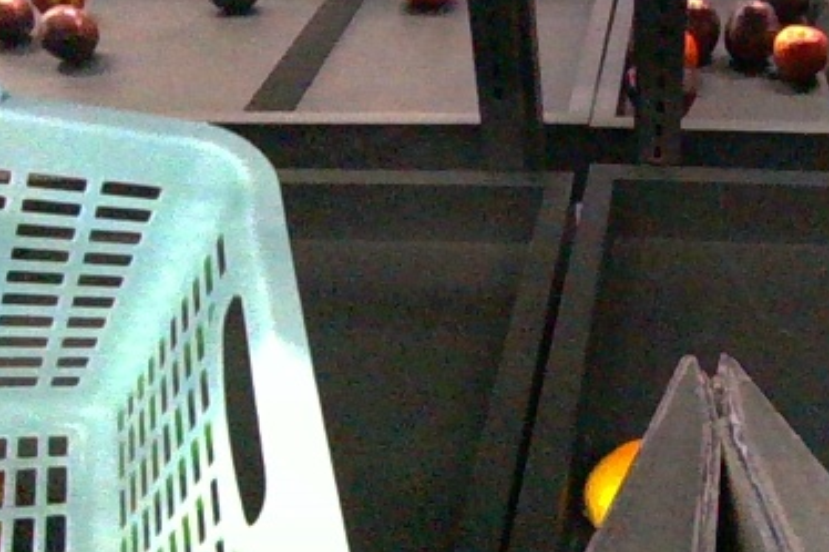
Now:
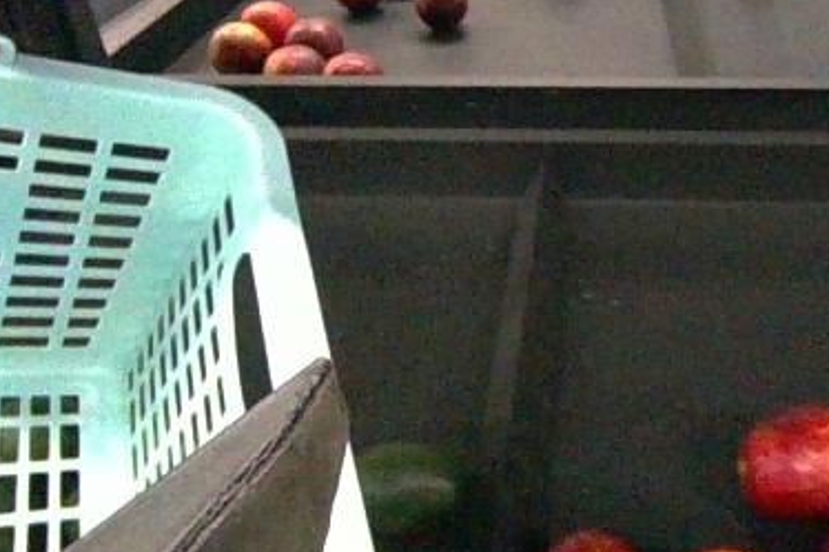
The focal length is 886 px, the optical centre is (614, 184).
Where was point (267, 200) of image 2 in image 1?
[258, 241]
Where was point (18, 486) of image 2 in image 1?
[2, 533]
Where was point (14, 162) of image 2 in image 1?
[1, 202]
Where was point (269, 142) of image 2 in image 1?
[263, 181]
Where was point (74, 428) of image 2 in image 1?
[61, 471]
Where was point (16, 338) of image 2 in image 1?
[3, 378]
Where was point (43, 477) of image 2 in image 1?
[28, 523]
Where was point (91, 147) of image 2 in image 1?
[81, 186]
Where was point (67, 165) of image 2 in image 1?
[56, 204]
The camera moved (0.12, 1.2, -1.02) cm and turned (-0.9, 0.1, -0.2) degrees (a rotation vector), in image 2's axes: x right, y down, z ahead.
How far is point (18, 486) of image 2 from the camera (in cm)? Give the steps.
Match in image 1: (2, 533)
Lens distortion: too large to triangulate
Depth by eye ≈ 43.7 cm
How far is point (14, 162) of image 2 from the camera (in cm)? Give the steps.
Match in image 1: (1, 202)
Lens distortion: too large to triangulate
Depth by eye ≈ 41.1 cm
